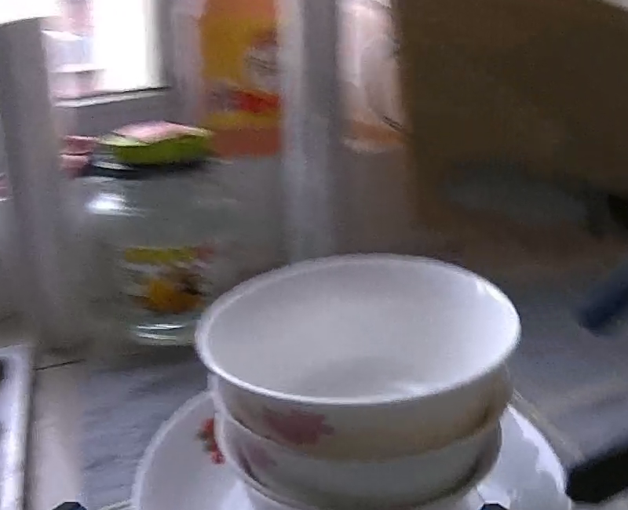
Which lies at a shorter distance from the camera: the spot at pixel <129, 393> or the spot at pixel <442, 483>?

Between the spot at pixel <129, 393> and the spot at pixel <442, 483>, the one closer to the camera is the spot at pixel <442, 483>.

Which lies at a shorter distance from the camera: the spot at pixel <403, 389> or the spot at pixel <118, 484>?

Between the spot at pixel <403, 389> and the spot at pixel <118, 484>, the one closer to the camera is the spot at pixel <403, 389>.

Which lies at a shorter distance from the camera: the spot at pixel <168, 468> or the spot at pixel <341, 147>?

Between the spot at pixel <168, 468> and the spot at pixel <341, 147>, the one closer to the camera is the spot at pixel <168, 468>.

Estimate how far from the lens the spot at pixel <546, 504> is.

From the lens, the spot at pixel <546, 504> is about 217 mm away.

